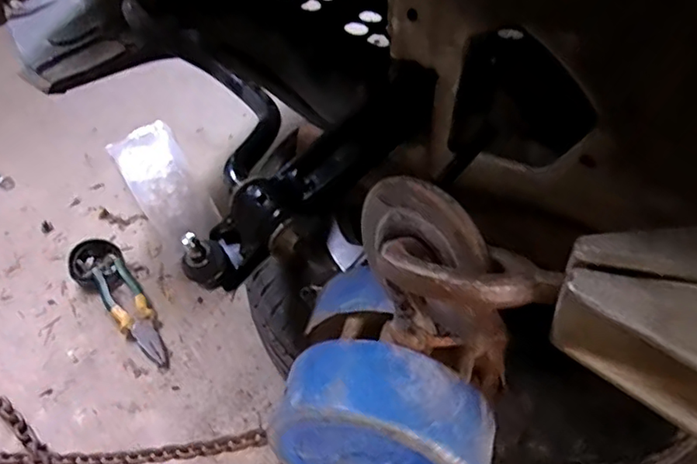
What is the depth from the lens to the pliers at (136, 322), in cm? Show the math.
Edges: (102, 260), (167, 368)
Real span across the view ~ 17.7 cm
Span in the image = sqrt((167 - 102)**2 + (368 - 260)**2) = 126 px
Focal length ~ 570 px
Depth = focal length * real span / span in the image = 570 * 17.7 / 126 = 80.1 cm
